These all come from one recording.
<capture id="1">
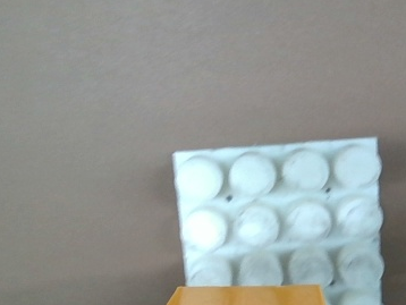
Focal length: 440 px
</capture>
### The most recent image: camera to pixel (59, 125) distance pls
288mm.

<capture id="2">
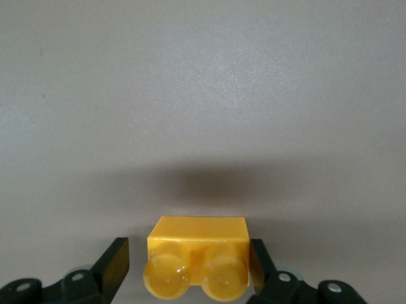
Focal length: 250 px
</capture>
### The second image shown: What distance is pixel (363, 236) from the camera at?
175mm.

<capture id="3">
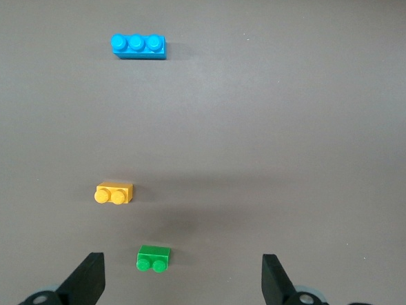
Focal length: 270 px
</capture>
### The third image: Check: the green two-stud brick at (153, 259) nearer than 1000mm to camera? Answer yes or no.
Yes.

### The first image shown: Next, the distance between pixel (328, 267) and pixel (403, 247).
57mm.

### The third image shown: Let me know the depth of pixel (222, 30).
524mm.

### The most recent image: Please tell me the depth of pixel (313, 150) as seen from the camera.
555mm.

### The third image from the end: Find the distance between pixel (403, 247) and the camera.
278mm.

